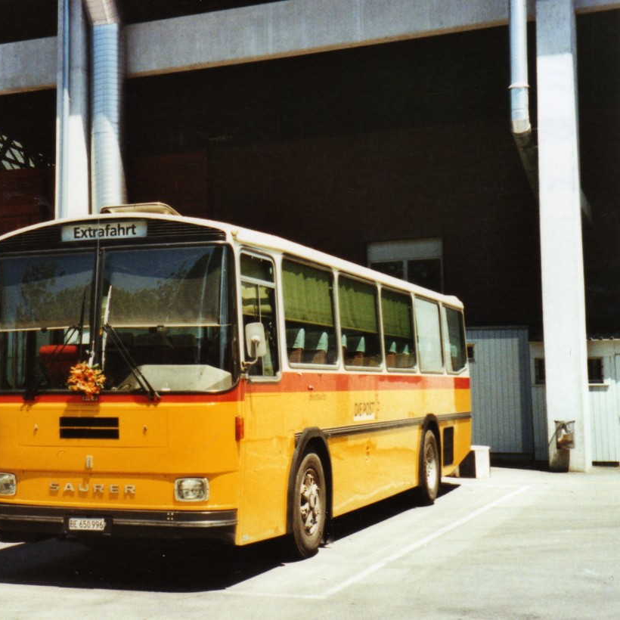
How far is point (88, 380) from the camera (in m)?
8.24
